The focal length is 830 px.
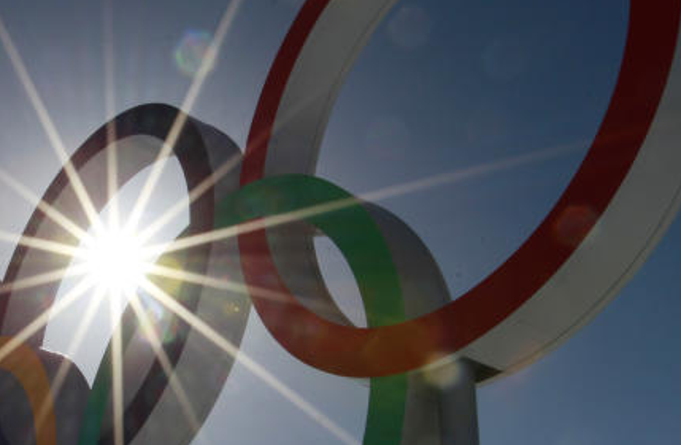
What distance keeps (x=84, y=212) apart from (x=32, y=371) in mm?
2078

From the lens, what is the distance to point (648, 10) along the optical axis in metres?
5.17

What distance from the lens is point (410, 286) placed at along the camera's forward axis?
5.83m

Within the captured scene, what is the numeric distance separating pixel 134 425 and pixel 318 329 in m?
2.40

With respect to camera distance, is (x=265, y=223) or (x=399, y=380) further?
(x=265, y=223)

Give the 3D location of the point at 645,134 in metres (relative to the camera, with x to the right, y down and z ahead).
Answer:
(1.63, -0.47, 4.78)

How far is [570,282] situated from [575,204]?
0.44m

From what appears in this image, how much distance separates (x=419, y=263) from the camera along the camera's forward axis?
19.7 ft

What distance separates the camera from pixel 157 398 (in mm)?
7353

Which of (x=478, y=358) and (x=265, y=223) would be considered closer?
(x=478, y=358)

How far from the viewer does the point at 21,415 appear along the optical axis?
9112mm

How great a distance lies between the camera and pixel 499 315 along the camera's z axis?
16.3ft

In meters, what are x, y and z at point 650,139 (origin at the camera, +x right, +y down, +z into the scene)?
(1.66, -0.45, 4.79)

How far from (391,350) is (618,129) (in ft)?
6.26

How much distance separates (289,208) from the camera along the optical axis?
6674 millimetres

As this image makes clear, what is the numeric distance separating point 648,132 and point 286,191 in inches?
115

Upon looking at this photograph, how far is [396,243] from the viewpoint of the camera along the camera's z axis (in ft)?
19.5

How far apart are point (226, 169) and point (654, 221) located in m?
4.42

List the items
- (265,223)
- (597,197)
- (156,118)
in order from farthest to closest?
1. (156,118)
2. (265,223)
3. (597,197)

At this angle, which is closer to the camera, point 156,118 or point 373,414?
point 373,414

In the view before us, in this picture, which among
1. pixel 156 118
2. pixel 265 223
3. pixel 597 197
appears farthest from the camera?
pixel 156 118

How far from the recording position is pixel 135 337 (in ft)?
26.7

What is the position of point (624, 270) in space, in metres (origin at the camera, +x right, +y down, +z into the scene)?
(1.62, 0.29, 5.04)
